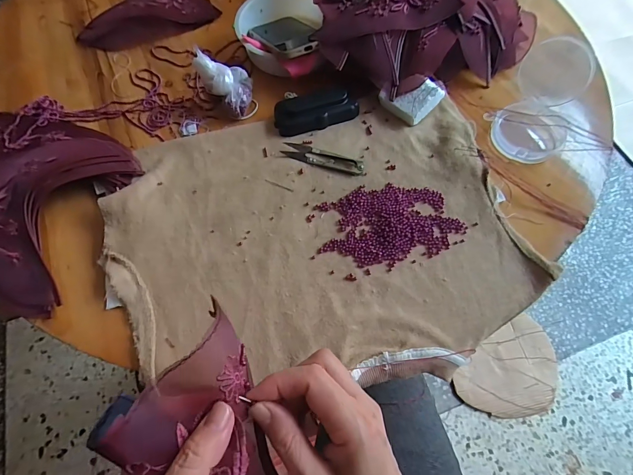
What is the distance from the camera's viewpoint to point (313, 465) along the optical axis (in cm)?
19.7

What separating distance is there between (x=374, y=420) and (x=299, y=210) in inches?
9.73

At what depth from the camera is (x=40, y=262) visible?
377mm

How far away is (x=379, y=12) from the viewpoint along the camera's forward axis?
1.443 feet

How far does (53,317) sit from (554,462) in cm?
115.4

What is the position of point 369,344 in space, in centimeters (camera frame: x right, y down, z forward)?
(5.2, 10.4, 34.0)

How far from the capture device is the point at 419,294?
0.361 metres

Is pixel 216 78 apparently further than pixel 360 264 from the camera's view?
Yes

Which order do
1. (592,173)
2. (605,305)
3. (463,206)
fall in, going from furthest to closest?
(605,305)
(592,173)
(463,206)

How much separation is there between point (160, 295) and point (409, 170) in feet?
1.032

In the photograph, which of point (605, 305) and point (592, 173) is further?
point (605, 305)

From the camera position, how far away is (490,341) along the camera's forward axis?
1022mm

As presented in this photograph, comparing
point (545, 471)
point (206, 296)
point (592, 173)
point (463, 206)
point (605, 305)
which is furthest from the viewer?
point (605, 305)

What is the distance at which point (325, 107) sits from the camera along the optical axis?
17.29 inches

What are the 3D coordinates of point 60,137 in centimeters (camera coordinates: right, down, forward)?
(-31.7, -12.3, 42.9)

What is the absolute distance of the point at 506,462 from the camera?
90.0 centimetres

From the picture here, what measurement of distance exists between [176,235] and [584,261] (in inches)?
49.65

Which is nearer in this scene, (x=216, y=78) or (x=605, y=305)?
(x=216, y=78)

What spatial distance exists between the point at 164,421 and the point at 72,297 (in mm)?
248

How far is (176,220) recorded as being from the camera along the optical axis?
39.3 cm

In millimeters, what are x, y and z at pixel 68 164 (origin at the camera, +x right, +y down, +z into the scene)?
(-285, -83, 398)

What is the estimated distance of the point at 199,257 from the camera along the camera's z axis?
37.9cm

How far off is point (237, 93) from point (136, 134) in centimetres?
14.6
